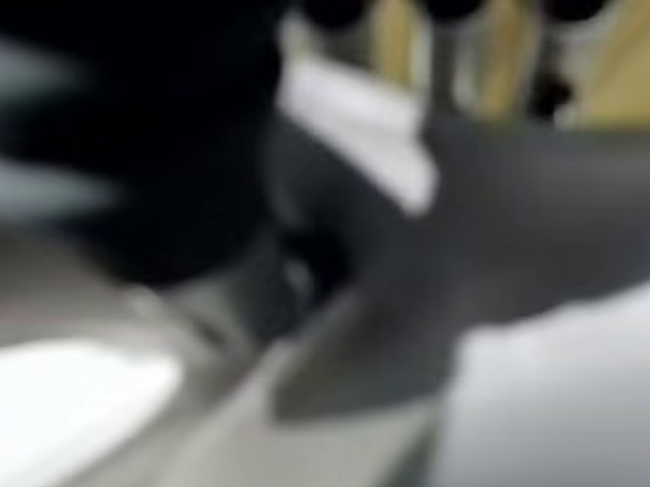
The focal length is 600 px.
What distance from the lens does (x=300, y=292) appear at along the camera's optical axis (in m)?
0.109

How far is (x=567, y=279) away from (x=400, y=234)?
3.3 cm

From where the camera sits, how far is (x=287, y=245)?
0.344 feet

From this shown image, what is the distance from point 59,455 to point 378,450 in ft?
0.186

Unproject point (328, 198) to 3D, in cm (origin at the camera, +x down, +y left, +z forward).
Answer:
(-0.9, -0.1, 11.8)

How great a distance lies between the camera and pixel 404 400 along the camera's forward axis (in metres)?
0.104

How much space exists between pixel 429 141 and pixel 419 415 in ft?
0.169

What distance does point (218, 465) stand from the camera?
0.340ft

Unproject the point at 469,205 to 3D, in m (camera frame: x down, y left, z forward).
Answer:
(-0.007, -0.028, 0.112)

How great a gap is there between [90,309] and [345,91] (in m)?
0.061

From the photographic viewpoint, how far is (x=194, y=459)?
10.5cm

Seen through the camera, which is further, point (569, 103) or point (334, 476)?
point (569, 103)

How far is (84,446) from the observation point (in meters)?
0.113

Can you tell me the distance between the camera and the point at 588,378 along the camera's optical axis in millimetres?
99

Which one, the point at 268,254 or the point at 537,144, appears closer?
the point at 268,254

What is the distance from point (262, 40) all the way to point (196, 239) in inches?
1.02

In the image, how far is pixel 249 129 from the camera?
69mm

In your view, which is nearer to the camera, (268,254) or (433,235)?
(268,254)

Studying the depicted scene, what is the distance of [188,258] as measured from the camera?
78 mm

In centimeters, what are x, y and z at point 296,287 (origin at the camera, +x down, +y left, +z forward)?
(0.8, 0.5, 10.7)

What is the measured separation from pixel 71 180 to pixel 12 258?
2.6 cm
